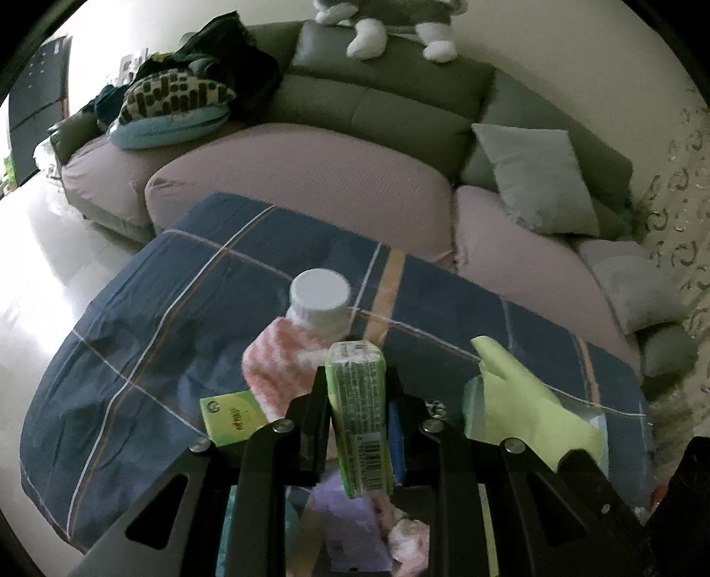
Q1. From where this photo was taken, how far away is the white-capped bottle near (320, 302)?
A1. The depth is 8.5 inches.

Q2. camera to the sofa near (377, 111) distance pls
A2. The sofa near (377, 111) sits about 29.5 inches away.

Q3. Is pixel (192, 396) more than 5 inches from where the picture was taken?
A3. Yes

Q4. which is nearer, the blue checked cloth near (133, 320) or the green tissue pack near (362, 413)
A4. That would be the green tissue pack.

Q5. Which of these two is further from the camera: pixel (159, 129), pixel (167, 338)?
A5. Pixel (159, 129) is deeper.

